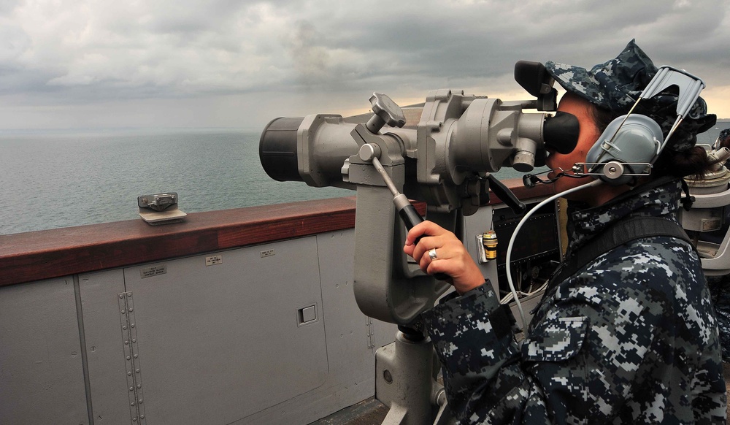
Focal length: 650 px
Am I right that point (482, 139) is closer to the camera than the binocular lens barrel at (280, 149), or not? Yes.
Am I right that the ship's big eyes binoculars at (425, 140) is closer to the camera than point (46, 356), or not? Yes.
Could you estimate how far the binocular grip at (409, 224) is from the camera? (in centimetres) 102.0 centimetres.
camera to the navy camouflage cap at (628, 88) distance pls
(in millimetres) 1039 millimetres.
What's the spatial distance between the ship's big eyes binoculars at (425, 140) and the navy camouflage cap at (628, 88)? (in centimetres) 33.5 centimetres.
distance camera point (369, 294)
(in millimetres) 1141 millimetres.
